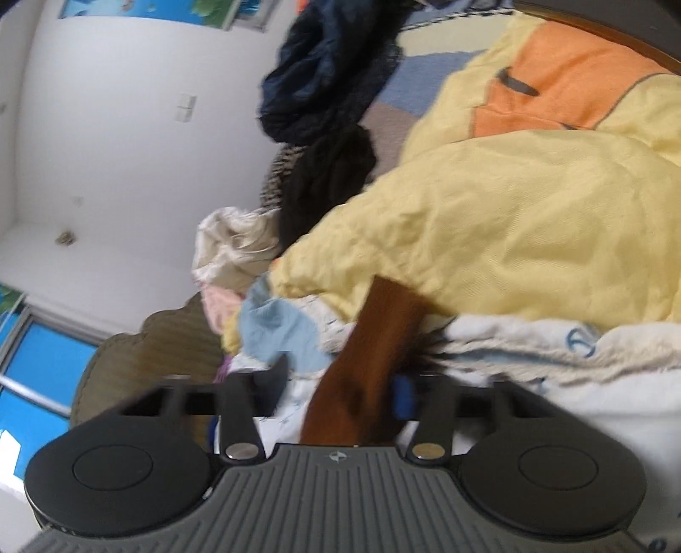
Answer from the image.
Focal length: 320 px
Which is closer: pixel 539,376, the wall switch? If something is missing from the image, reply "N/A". pixel 539,376
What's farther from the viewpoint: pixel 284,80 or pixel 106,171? pixel 106,171
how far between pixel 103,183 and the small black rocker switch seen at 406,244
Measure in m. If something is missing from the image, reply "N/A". N/A
